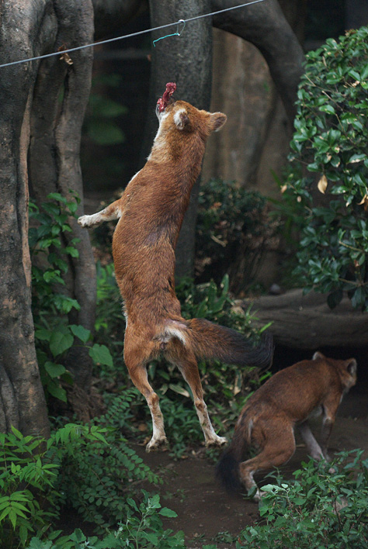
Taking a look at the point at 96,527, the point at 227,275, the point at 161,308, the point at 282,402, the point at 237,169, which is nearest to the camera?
the point at 161,308

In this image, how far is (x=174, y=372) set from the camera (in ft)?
42.5

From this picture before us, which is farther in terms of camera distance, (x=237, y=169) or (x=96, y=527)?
(x=237, y=169)

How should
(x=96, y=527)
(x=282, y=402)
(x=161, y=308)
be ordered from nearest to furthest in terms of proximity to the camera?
(x=161, y=308), (x=96, y=527), (x=282, y=402)

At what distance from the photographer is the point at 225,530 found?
31.2ft

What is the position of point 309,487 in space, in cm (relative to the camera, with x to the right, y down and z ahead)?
(89, 152, 920)

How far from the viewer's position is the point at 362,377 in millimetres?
15609

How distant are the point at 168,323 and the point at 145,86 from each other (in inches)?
764

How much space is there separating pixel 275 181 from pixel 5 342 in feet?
42.0

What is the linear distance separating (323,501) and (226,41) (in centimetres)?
1353

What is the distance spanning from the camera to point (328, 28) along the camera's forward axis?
2319 centimetres

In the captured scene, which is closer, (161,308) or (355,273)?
(161,308)

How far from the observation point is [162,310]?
20.0ft

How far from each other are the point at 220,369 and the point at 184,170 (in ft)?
22.7

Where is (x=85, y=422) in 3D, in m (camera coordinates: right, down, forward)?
(-0.84, 1.27, 11.06)

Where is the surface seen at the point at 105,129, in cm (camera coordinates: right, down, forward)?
(-150, -280, 2478)

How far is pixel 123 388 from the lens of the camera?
12.9 m

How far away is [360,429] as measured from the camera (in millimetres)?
13047

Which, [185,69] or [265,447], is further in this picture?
[185,69]

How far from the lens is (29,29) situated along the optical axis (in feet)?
26.7

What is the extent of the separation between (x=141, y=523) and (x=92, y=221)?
2.03 metres

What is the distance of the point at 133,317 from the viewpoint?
20.1 ft

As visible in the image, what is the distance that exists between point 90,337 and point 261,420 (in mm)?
1558
